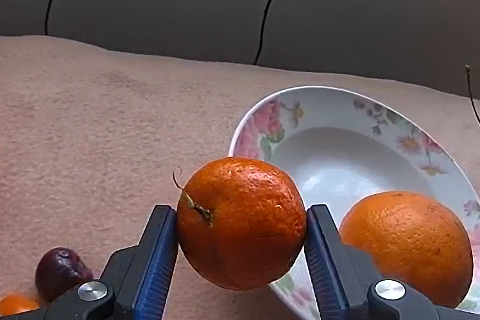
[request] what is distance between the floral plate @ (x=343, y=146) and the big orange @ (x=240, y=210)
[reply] about 17.2 centimeters
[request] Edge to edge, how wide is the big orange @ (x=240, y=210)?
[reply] about 3.6 centimeters
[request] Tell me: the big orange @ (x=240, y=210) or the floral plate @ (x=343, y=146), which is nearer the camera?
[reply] the big orange
